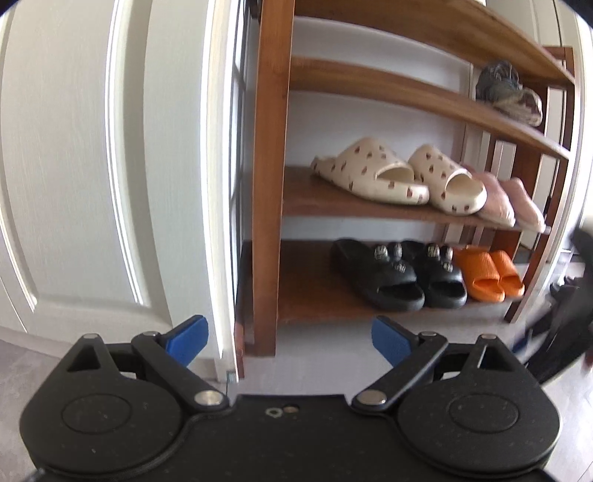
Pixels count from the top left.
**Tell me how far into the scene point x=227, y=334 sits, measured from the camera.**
Approximately 370 mm

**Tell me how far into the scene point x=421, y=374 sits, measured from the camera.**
Approximately 70 mm

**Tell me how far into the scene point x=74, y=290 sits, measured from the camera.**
Approximately 290 mm

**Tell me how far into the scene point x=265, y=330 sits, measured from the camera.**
Approximately 454 mm

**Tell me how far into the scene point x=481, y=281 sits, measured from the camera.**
Approximately 514 mm

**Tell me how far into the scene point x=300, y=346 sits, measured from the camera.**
Approximately 518 mm

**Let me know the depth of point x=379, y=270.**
Approximately 483 mm

